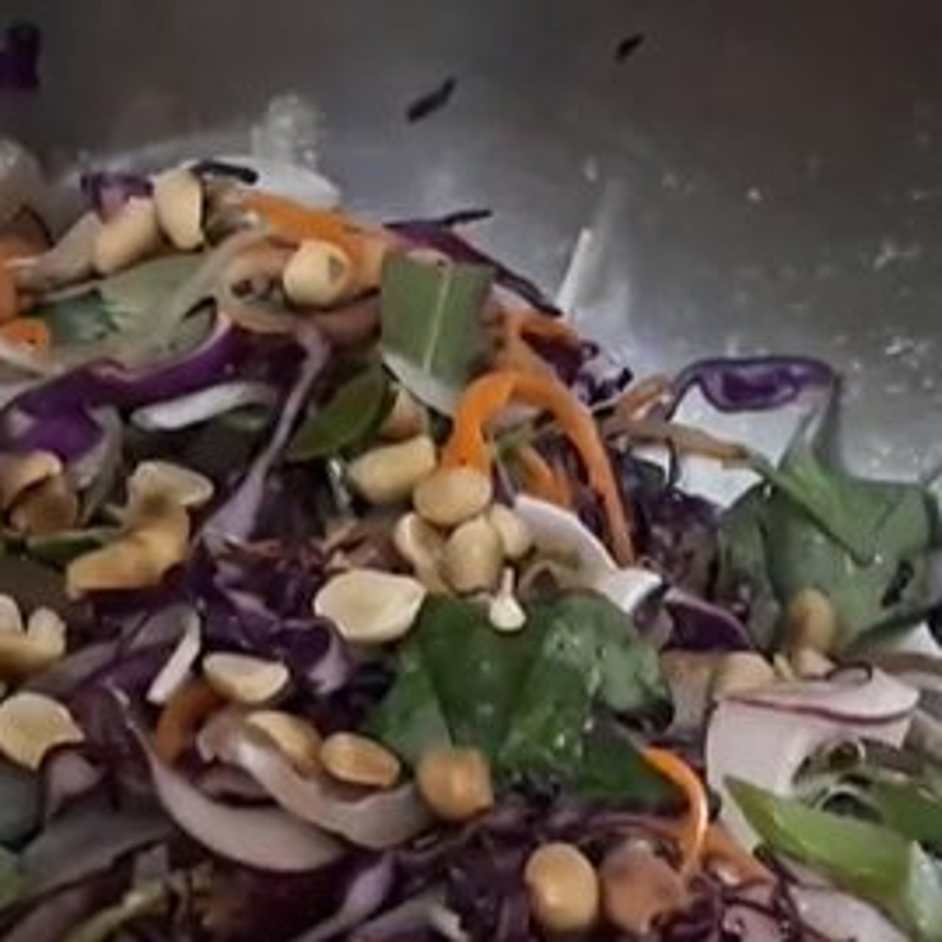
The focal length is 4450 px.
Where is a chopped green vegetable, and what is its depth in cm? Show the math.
Position in the image: (530, 695)
Opposite edges: (397, 674), (660, 712)
Span in the image = √((660 − 397)² + (712 − 674)²) = 266 px
True span ≈ 3.8 cm
Depth = focal length × true span / span in the image = 4450 × 3.8 / 266 = 63.6 cm
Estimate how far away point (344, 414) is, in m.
0.683
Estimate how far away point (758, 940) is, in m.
0.607
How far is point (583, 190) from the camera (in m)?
0.747
